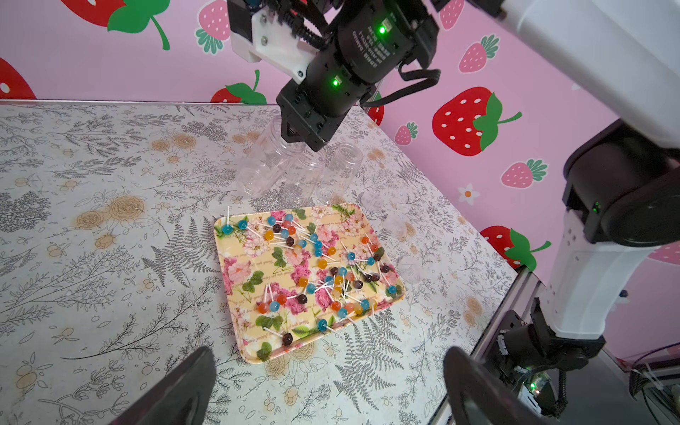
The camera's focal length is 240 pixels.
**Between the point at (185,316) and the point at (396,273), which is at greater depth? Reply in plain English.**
It would be the point at (396,273).

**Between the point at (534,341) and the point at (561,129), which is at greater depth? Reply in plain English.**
It would be the point at (561,129).

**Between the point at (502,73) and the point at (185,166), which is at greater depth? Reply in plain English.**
It would be the point at (502,73).

